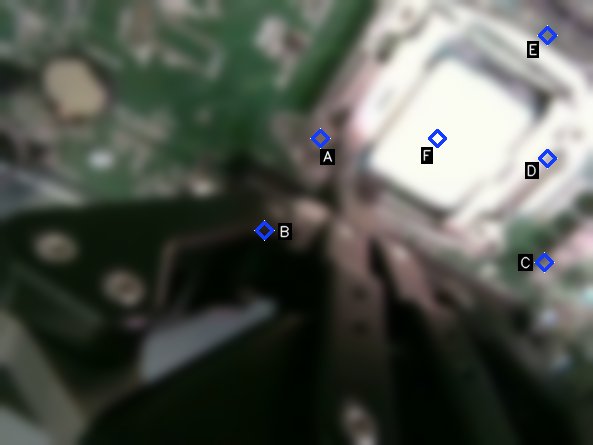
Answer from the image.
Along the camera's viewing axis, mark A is 0.156 metres out.
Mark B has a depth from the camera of 0.102 metres.
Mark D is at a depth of 0.154 metres.
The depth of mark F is 0.149 metres.
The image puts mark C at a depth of 0.179 metres.
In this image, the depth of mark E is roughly 0.135 metres.
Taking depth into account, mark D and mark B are 0.109 metres apart.
